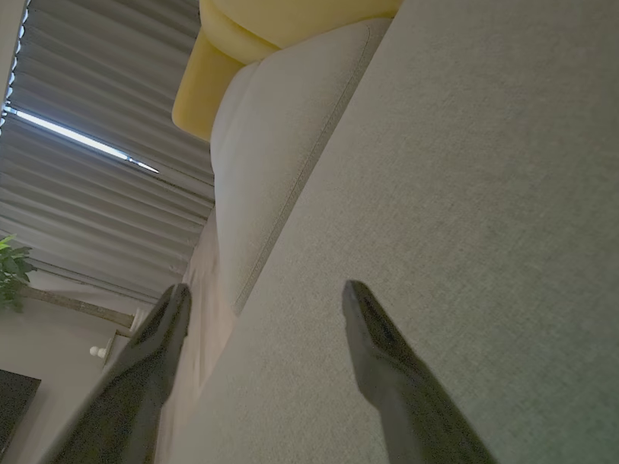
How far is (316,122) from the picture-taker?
23.64 inches

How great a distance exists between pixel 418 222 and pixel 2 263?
3.643m

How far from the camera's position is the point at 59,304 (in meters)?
3.083

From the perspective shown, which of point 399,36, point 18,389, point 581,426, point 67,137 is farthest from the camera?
point 67,137

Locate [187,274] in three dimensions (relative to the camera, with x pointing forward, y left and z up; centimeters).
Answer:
(365.0, 122.7, -43.0)

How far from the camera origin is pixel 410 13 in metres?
0.370

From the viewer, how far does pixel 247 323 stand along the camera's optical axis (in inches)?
15.95

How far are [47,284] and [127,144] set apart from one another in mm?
1664

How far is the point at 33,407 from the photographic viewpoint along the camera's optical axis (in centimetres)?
230.7

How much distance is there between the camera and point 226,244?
79.2cm

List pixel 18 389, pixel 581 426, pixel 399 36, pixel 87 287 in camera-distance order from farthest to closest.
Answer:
pixel 87 287, pixel 18 389, pixel 399 36, pixel 581 426

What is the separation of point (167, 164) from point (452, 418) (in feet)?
12.720

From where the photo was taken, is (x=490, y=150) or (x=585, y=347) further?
(x=490, y=150)

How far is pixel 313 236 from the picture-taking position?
338mm

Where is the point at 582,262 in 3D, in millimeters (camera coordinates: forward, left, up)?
(143, -96, -11)

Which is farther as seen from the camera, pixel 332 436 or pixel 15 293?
pixel 15 293

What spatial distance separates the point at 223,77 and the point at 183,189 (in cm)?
142.2

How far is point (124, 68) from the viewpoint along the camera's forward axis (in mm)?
3245

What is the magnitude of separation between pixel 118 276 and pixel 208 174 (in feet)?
4.962

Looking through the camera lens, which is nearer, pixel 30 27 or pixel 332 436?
pixel 332 436

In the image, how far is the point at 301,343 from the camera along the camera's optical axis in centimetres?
27.4

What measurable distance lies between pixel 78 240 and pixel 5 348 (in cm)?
132.9

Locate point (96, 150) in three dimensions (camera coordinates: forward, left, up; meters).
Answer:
(3.403, 2.019, 0.780)
